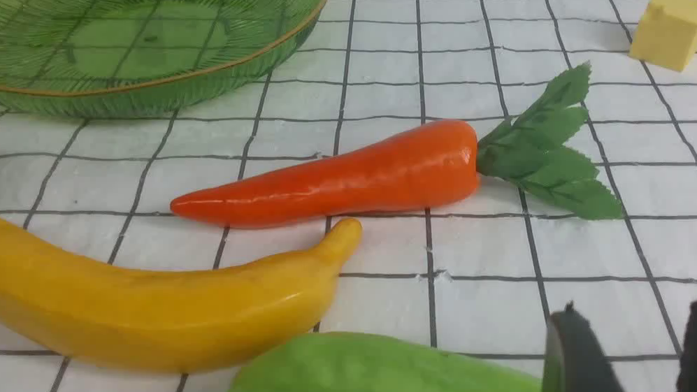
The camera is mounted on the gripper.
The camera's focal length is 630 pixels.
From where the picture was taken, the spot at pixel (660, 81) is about 37 centimeters away.
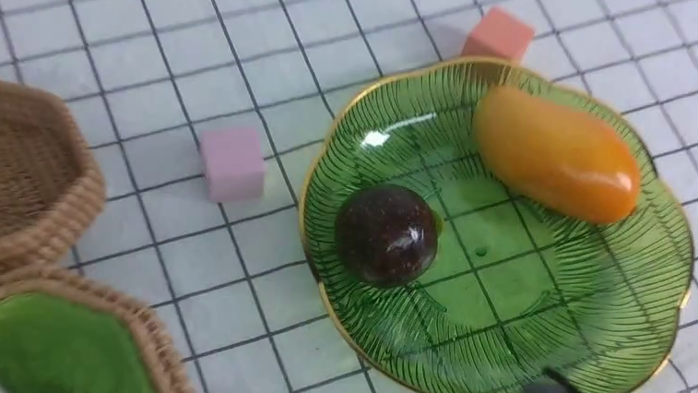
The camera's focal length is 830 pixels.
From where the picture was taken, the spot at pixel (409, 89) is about 53 centimeters away.
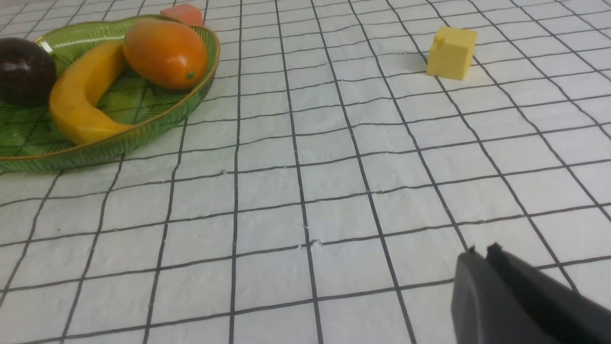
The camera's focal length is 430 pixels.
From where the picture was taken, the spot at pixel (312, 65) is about 44 centimeters away.
